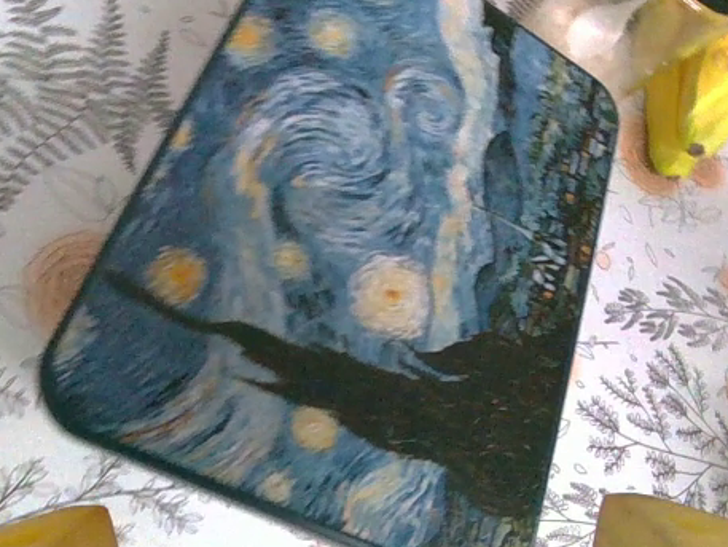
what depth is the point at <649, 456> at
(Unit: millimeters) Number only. 284
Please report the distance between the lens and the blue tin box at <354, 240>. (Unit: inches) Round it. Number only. 6
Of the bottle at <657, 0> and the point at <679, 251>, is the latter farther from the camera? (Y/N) Y
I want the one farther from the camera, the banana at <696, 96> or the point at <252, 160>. banana at <696, 96>
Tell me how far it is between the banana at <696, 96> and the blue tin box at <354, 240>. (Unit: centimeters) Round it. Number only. 22
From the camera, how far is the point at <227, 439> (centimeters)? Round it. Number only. 13
